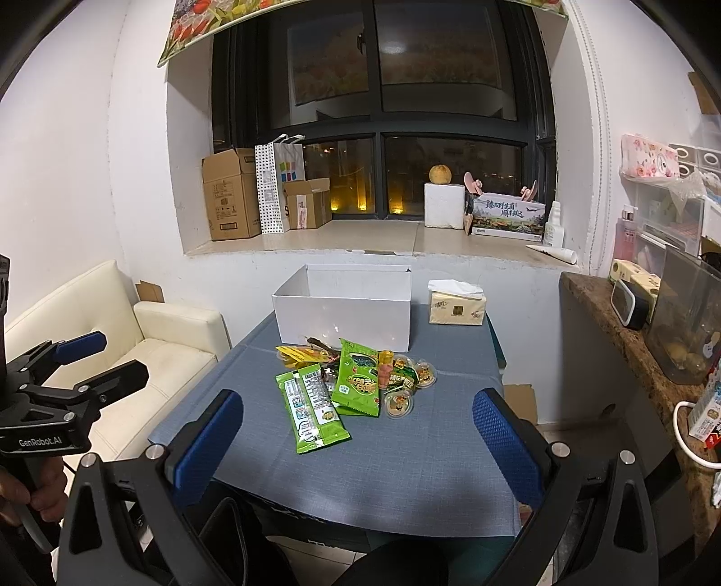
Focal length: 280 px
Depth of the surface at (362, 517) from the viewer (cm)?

27.1 cm

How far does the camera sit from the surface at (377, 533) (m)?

0.261 m

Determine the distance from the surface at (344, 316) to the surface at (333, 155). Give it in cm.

101.6 cm

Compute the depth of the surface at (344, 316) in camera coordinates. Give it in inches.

21.6 in

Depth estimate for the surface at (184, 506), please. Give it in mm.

56 mm

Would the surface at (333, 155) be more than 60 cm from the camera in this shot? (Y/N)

Y

